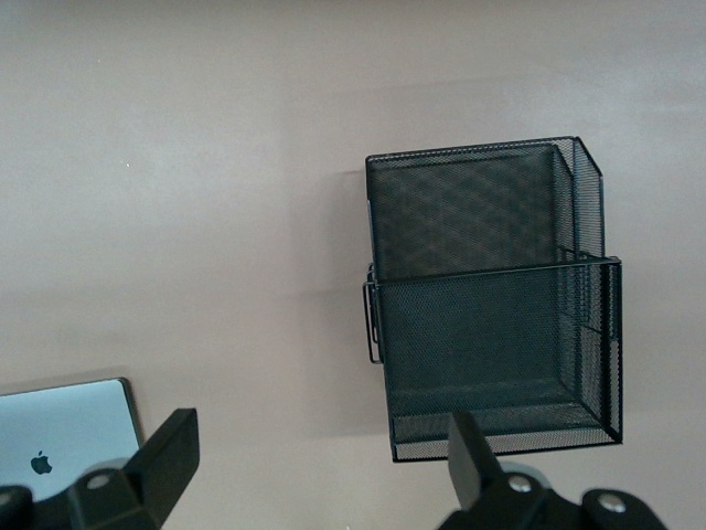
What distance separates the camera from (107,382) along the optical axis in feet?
1.993

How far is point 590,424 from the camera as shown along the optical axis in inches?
18.75

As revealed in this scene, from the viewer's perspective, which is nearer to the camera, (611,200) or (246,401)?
(611,200)

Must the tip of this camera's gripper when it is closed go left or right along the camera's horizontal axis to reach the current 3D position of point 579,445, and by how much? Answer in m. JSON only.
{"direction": "right", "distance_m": 0.250}

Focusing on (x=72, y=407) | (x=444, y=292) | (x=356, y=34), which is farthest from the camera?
(x=72, y=407)

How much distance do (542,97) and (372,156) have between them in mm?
229

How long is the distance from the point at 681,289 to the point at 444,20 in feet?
1.563

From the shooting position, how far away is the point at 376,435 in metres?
0.617

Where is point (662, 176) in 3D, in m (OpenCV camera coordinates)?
(0.401, -0.118, 0.552)

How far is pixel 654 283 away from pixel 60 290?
32.37 inches

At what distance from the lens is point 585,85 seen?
1.764 feet

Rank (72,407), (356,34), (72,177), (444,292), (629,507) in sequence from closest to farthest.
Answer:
(629,507), (444,292), (356,34), (72,177), (72,407)

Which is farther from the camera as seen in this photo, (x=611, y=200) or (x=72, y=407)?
(x=72, y=407)

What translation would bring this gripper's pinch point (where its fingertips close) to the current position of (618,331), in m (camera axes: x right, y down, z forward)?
(0.286, 0.008, 0.279)

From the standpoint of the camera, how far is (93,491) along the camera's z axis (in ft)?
0.333

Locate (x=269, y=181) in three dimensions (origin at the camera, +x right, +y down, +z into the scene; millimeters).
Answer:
(-114, -113, 566)

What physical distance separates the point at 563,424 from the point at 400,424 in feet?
0.607

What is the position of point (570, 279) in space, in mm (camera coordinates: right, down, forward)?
(268, 16, 529)

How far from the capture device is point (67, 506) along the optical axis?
10.0 cm

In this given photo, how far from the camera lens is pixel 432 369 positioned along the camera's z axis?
59.0 cm

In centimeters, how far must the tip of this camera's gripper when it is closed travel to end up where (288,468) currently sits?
53.1

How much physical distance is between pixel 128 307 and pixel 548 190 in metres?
0.596

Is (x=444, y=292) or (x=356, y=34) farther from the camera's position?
(x=356, y=34)

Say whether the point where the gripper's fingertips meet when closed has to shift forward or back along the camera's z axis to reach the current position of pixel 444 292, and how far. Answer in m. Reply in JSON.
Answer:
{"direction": "forward", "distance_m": 0.299}

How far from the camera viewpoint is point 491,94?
542mm

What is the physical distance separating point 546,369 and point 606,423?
0.406 feet

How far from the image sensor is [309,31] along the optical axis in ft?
1.760
